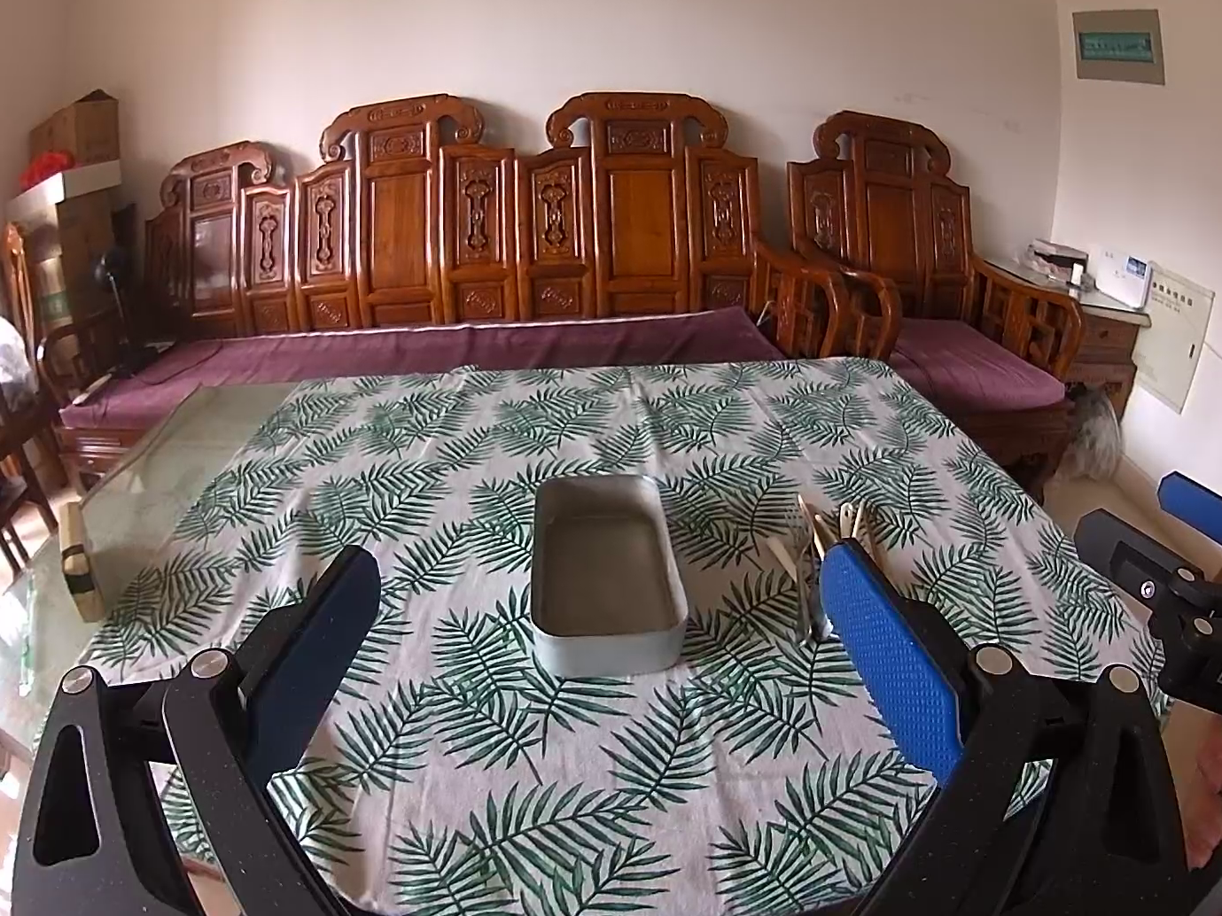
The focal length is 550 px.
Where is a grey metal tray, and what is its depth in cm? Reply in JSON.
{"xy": [609, 655], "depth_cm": 37.5}
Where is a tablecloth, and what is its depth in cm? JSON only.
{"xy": [601, 783], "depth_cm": 30.3}
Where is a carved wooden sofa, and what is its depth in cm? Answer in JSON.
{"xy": [459, 287], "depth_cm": 150.0}
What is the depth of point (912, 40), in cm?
130.9
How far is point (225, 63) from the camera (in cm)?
124.6
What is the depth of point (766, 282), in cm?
144.7
